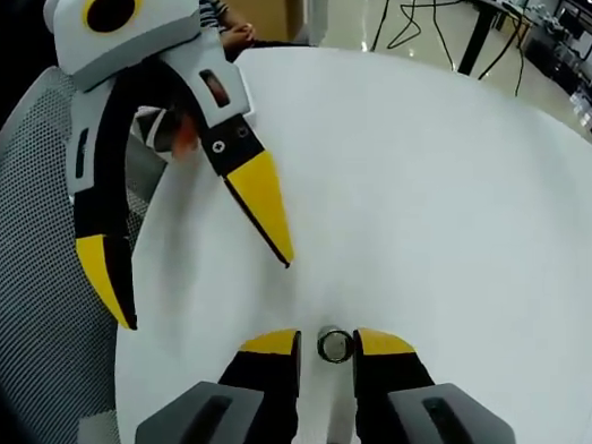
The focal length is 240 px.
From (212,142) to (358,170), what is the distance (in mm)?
124

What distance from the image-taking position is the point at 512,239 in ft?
0.478

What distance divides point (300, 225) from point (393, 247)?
0.221 ft

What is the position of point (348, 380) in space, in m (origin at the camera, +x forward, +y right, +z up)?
(0.124, 0.030, -0.099)

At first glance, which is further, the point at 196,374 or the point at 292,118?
the point at 292,118

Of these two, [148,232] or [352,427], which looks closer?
[352,427]

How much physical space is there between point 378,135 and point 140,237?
9.10 inches

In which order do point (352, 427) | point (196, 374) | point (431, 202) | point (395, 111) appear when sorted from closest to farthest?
point (352, 427) → point (196, 374) → point (431, 202) → point (395, 111)

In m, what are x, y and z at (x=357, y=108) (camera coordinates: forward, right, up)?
(0.216, 0.059, 0.115)

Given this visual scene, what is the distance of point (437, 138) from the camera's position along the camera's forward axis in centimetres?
19.4

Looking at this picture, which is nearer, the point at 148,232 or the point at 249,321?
the point at 249,321

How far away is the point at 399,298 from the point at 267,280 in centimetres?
8.8

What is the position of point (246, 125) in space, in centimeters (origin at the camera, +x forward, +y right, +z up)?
(9.9, -2.3, 4.3)

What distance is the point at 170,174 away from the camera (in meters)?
0.203

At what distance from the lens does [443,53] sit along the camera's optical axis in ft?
4.634

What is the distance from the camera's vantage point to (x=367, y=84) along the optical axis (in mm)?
234

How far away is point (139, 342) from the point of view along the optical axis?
0.142 meters

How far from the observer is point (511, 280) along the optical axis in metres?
0.132

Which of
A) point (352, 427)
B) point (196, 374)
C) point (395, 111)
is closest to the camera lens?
point (352, 427)

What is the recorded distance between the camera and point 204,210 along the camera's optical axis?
183 mm

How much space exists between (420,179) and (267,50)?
0.286m

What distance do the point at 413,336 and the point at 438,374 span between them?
3.6 cm

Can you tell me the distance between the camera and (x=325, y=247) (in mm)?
162
